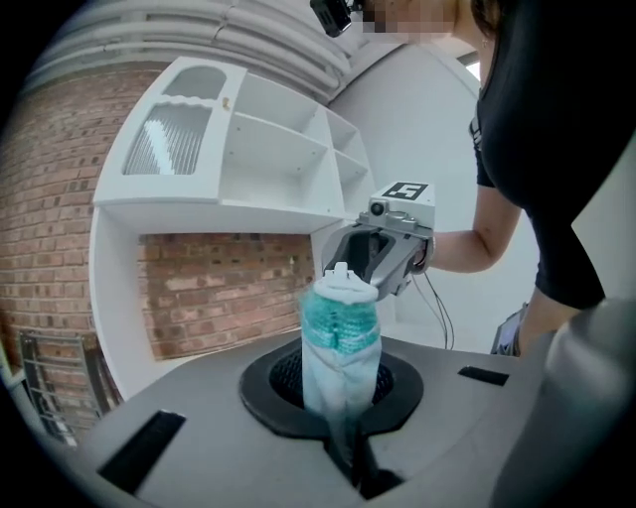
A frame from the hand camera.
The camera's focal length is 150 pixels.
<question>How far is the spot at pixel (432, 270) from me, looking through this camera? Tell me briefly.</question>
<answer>The depth of the spot at pixel (432, 270) is 64.5cm.</answer>
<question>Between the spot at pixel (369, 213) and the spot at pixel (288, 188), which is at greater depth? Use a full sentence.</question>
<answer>When the spot at pixel (369, 213) and the spot at pixel (288, 188) are compared by camera distance, the farther is the spot at pixel (288, 188).</answer>
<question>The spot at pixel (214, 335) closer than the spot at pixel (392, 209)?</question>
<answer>No.</answer>
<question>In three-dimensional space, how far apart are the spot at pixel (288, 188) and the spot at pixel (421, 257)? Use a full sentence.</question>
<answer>A string stretched from the spot at pixel (288, 188) to the spot at pixel (421, 257) would measure 68.7cm.</answer>
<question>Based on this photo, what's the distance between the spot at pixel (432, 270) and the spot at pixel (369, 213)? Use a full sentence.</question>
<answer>Measured point to point, the spot at pixel (432, 270) and the spot at pixel (369, 213) are 67.5cm apart.</answer>
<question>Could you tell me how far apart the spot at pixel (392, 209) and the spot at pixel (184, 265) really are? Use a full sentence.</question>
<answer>The vector from the spot at pixel (392, 209) to the spot at pixel (184, 265) has a length of 66.4cm.</answer>
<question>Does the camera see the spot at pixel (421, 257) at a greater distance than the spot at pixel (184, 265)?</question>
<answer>No.</answer>
